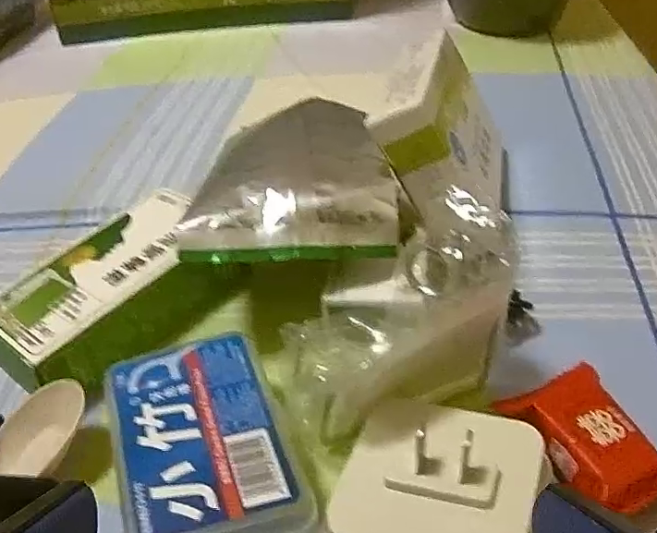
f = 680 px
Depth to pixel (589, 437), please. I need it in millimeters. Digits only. 202
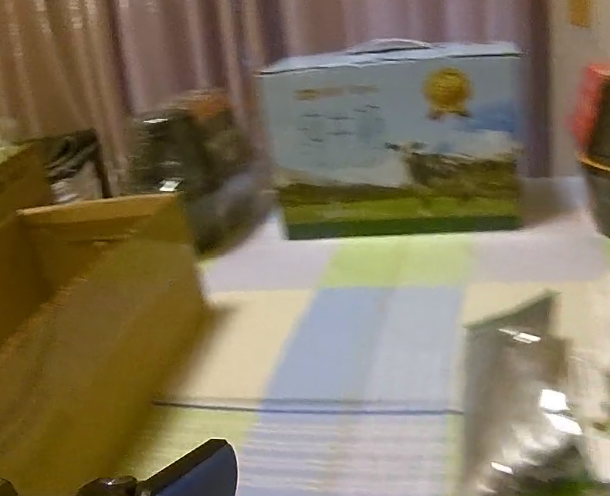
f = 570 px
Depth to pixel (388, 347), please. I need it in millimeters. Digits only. 468
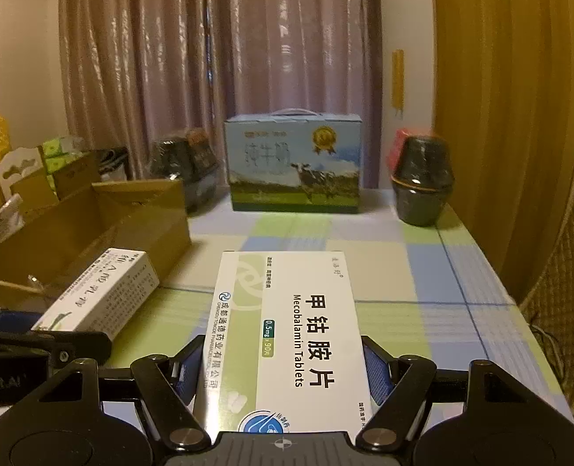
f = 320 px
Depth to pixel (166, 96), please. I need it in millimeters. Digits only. 1573
